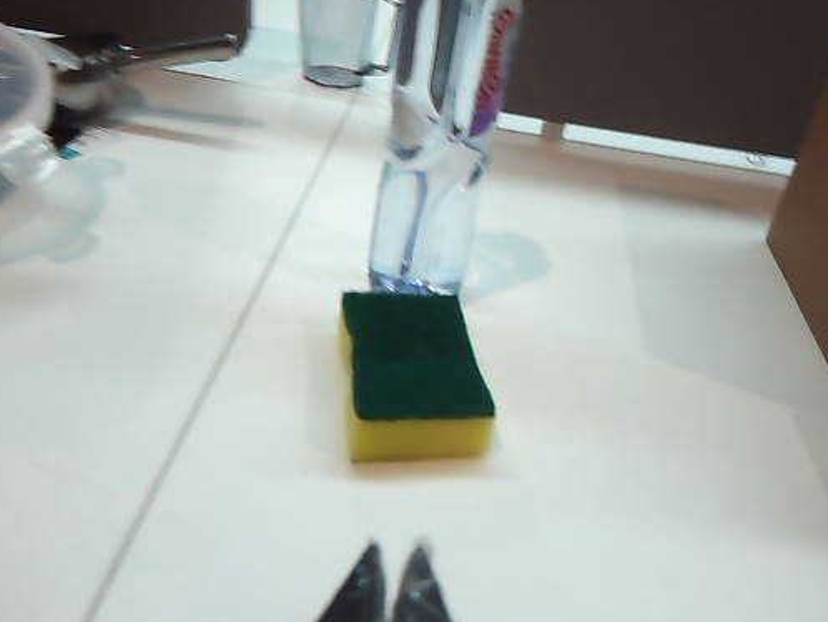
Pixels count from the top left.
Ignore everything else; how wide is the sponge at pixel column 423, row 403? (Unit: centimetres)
roughly 6.5cm

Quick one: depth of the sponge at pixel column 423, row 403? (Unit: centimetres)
roughly 36.4cm

